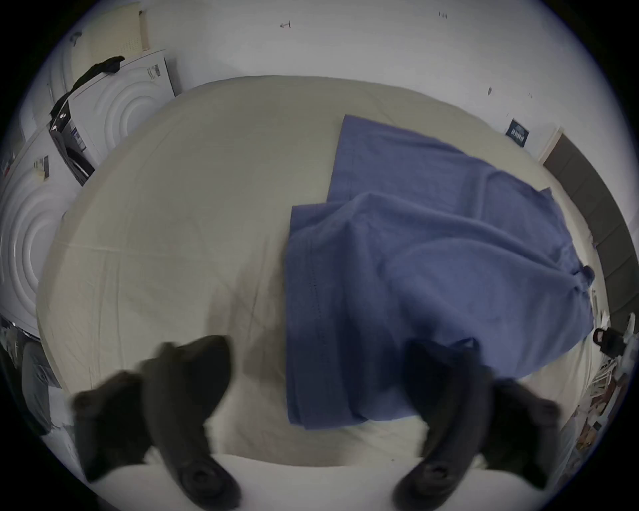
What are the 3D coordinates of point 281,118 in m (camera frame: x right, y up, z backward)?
(-0.062, 0.221, -0.247)

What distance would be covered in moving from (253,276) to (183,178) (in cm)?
17.2

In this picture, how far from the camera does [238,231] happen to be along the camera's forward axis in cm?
14.5

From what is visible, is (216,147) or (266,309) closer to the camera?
(266,309)

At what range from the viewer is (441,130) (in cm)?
28.0

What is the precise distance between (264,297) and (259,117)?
298 millimetres

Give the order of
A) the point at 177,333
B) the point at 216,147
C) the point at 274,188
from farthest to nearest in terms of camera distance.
the point at 216,147 → the point at 274,188 → the point at 177,333

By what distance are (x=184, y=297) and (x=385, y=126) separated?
1.070 feet

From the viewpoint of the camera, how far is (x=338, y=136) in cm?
21.7

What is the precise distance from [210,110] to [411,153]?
426 mm

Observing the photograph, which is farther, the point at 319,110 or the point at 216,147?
the point at 319,110

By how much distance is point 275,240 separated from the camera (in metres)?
0.141

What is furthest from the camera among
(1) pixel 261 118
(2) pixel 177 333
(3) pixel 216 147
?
(1) pixel 261 118

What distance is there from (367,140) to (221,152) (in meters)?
0.193

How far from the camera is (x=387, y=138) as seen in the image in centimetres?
21.5

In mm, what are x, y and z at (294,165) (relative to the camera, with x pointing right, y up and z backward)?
(-27, 97, -184)

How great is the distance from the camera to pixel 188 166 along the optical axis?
0.191 m

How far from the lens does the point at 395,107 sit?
1.042ft

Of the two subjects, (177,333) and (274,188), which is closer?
(177,333)

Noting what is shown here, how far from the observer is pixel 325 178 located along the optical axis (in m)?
0.175

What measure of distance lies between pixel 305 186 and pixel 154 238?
0.533ft

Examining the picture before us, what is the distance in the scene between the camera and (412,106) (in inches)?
13.85

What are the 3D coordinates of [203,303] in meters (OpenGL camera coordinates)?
(-0.084, -0.034, -0.118)
